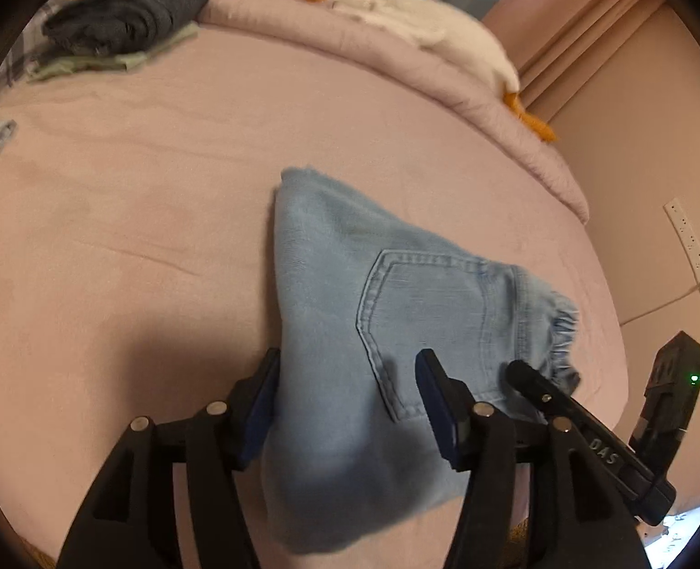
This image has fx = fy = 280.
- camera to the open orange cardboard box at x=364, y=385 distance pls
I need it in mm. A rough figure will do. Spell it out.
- No open orange cardboard box in this image
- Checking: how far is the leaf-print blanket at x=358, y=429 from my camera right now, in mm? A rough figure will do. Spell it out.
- Leaf-print blanket not found
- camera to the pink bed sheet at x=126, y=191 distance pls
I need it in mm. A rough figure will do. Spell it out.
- One hundred thirty-two millimetres
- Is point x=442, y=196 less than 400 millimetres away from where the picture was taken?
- Yes
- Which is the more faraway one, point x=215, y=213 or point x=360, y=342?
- Point x=215, y=213
